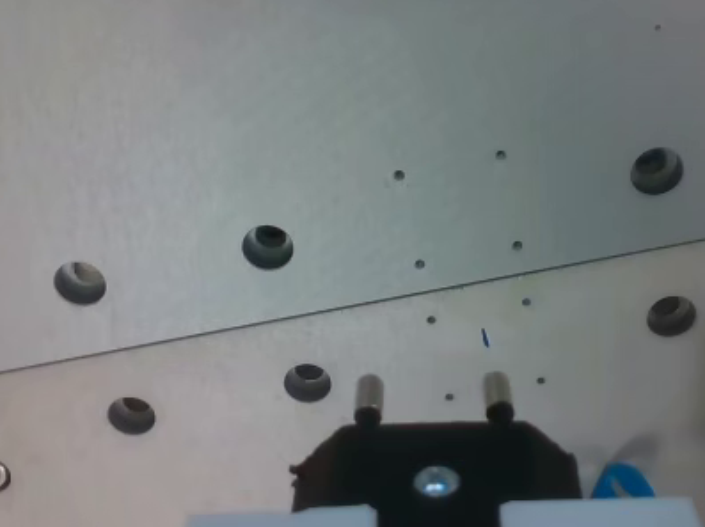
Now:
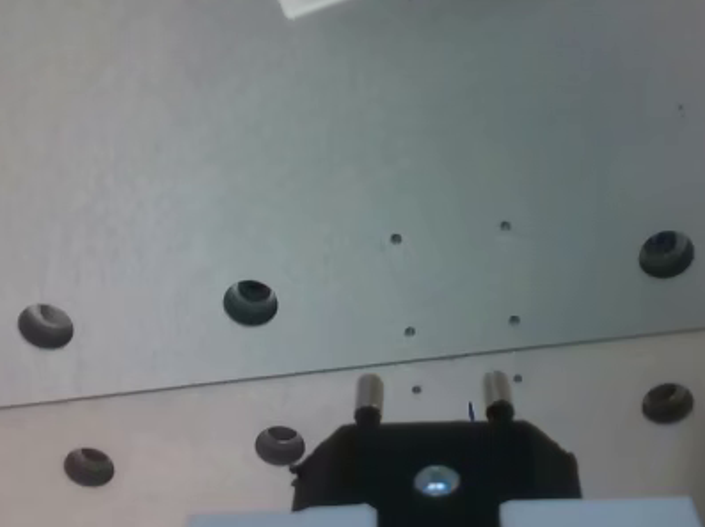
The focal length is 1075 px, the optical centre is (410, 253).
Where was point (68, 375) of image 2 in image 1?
[104, 328]
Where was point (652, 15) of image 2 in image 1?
out of view
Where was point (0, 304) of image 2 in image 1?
[36, 265]
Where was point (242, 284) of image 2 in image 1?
[258, 230]
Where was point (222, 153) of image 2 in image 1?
[229, 105]
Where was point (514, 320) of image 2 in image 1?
[517, 245]
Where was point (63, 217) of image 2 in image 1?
[86, 177]
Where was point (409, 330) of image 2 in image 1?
[419, 263]
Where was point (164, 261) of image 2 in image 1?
[184, 213]
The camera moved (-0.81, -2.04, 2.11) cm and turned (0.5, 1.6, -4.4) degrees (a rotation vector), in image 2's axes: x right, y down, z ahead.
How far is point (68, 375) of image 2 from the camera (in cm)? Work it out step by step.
In image 1: (104, 328)
Lens distortion: small
With the camera's turn undone = (104, 328) rotated by (-0.5, -1.6, 4.4) degrees = (66, 313)
Disparity in y = 313 - 375 = -62 px
Pixels from centre = 313 - 253 = 60 px
Depth = (focal length * move down - pixels from centre * move ahead) / disparity = (1075 * (-2.04) - 60 * 2.11) / (-62) = (-2193 - 126.6) / (-62) = -2319.6 / (-62) = 37.4 cm
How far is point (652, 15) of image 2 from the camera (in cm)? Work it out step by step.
In image 1: out of view, so can't triangulate
Depth ~ 32.6 cm
